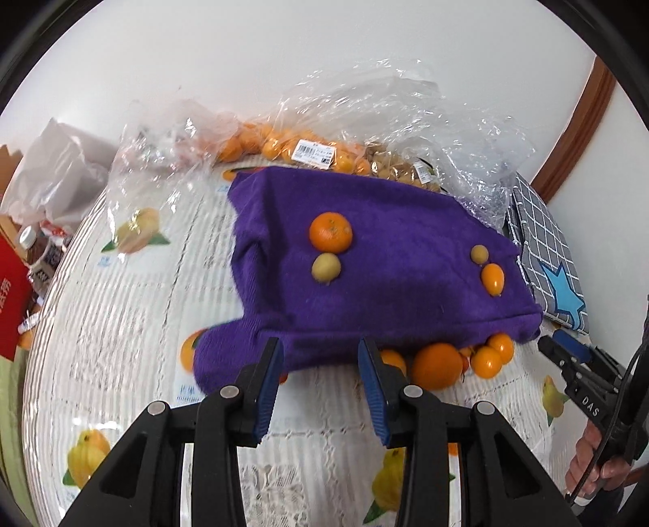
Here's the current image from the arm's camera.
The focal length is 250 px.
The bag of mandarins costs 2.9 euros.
1. how far apart the round orange mandarin at 331,232 and the small yellow-green round fruit at 325,267
[m] A rough figure will do. Number only.
0.04
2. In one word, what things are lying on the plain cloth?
Fruit
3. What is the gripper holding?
nothing
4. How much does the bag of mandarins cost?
2.9 euros
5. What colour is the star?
The star is blue.
